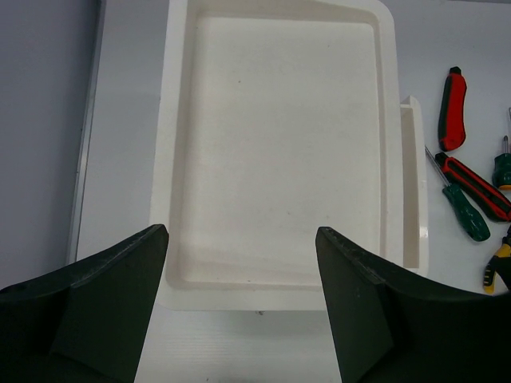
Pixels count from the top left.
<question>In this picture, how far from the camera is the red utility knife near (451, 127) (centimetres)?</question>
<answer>I'd say 50.5 centimetres.</answer>
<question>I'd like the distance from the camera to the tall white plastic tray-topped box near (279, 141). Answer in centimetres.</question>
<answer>Estimated at 26.2 centimetres.</answer>
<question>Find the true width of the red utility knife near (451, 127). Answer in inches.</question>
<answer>Best guess: 1.3 inches.</answer>
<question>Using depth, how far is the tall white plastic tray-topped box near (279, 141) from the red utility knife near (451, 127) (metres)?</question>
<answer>The distance is about 0.394 metres.</answer>
